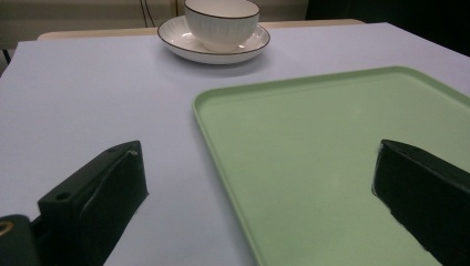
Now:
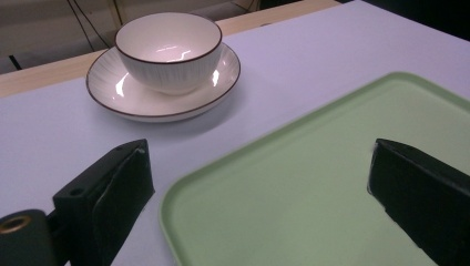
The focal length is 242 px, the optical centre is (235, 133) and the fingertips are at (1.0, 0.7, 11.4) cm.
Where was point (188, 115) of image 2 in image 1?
[224, 59]
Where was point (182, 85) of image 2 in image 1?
[224, 40]
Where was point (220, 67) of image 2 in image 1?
[253, 38]
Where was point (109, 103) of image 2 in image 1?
[169, 41]
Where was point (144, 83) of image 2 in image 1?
[198, 35]
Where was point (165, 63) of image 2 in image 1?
[217, 17]
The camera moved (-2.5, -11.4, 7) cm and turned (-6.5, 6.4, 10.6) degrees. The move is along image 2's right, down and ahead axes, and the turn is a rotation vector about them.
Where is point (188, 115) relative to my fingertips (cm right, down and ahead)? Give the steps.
Match in image 1: (224, 59)
Lens distortion: small
With the camera's turn undone = (224, 59) rotated by (6.5, -6.4, -10.6) degrees = (179, 33)
Disparity in y = 33 - 115 = -82 px
Pixels from centre = 33 - 133 = -100 px
Depth = (focal length × move down - pixels from centre × move ahead) / disparity = (242 × (-11.4) - (-100) × 7) / (-82) = (-2758.8 - (-700)) / (-82) = -2058.8 / (-82) = 25.1 cm
Right of the camera = (x - centre x) × depth / focal length = (188 - 235) × 25.1 / 242 = -4.9 cm
Down from the camera = (y - centre y) × depth / focal length = (115 - 133) × 25.1 / 242 = -1.9 cm
Offset = (right, down, depth) - fingertips = (-4.9, -1.9, 25.1) - (1.0, 0.7, 11.4) = (-5.9, -2.6, 13.7) cm
If I closed now, would that point be between the fingertips? no
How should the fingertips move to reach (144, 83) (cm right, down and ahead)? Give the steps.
Match in image 1: (198, 35)
Lens distortion: small
With the camera's turn undone = (198, 35) rotated by (6.5, -6.4, -10.6) degrees = (145, 10)
Disparity in y = 10 - 83 = -73 px
Pixels from centre = 10 - 133 = -123 px
Depth = (focal length × move down - pixels from centre × move ahead) / disparity = (242 × (-11.4) - (-123) × 7) / (-73) = (-2758.8 - (-861)) / (-73) = -1897.8 / (-73) = 26.0 cm
Right of the camera = (x - centre x) × depth / focal length = (144 - 235) × 26.0 / 242 = -9.8 cm
Down from the camera = (y - centre y) × depth / focal length = (83 - 133) × 26.0 / 242 = -5.4 cm
Offset = (right, down, depth) - fingertips = (-9.8, -5.4, 26.0) - (1.0, 0.7, 11.4) = (-10.8, -6.1, 14.6) cm
If I closed now, would that point be between the fingertips? no
